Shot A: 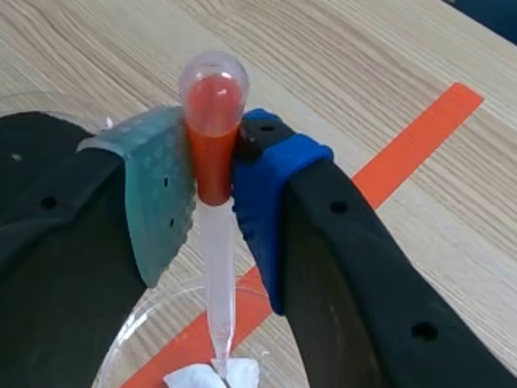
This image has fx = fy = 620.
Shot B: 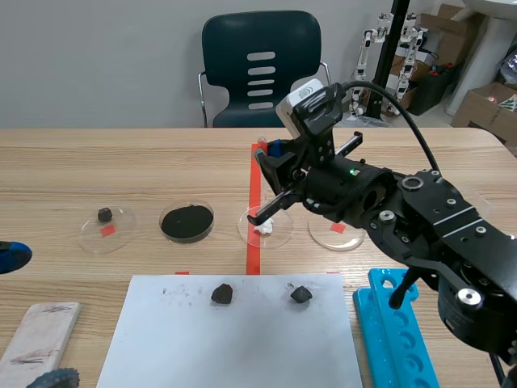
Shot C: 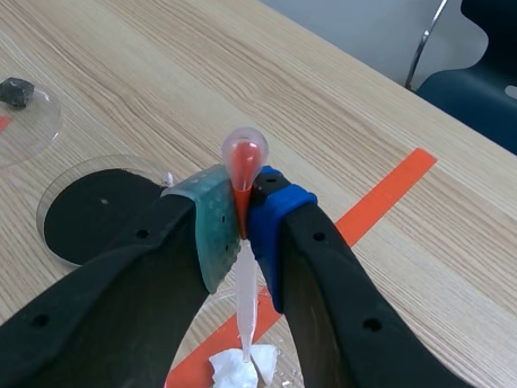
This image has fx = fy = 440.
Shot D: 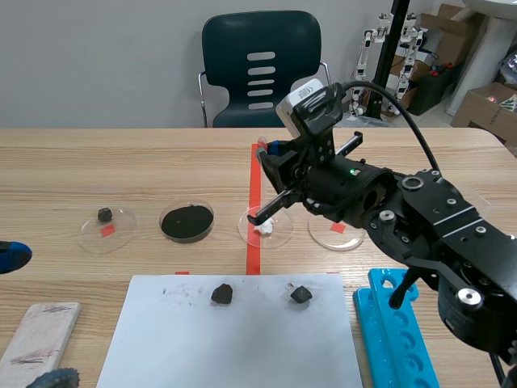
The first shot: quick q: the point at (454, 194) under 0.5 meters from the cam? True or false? True
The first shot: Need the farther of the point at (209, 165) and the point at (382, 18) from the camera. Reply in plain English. It would be the point at (382, 18).
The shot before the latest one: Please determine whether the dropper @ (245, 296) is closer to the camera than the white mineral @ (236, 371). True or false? True
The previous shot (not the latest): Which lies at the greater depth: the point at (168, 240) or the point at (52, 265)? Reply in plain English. the point at (52, 265)
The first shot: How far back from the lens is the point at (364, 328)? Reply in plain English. Around 0.067 meters.
